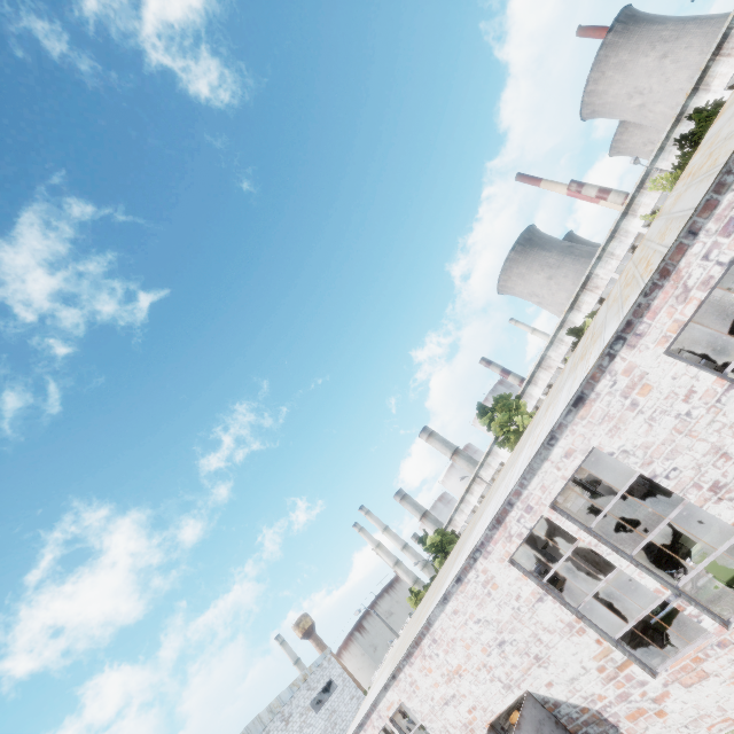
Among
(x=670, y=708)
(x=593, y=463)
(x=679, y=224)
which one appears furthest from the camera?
(x=593, y=463)

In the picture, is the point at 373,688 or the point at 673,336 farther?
the point at 373,688

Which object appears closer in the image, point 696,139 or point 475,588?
point 475,588

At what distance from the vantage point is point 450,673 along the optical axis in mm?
10820

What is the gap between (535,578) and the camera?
27.7ft

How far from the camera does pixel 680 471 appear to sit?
20.0 ft

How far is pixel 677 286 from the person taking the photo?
5570 millimetres

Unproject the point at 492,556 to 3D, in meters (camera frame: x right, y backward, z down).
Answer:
(3.04, -8.88, 4.59)

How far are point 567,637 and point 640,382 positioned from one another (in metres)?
6.07

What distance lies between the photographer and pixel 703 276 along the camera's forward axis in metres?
5.36

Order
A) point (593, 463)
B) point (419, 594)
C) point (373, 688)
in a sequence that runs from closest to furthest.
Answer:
1. point (593, 463)
2. point (373, 688)
3. point (419, 594)

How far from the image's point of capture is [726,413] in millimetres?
5570

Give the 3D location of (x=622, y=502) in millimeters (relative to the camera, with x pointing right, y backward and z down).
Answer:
(12592, -18109, 6706)

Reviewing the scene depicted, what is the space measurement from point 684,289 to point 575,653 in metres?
7.93

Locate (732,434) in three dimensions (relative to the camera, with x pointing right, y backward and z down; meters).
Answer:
(5.56, -5.59, 1.02)

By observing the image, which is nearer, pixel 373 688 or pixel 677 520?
pixel 677 520

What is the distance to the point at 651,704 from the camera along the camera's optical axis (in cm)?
734

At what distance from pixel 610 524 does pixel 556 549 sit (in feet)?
26.8

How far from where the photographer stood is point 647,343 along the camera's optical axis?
19.6 feet

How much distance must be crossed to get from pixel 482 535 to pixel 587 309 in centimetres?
3426

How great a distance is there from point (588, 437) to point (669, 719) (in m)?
5.89

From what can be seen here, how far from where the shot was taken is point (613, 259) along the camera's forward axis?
33.4 metres

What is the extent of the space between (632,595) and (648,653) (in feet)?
5.36
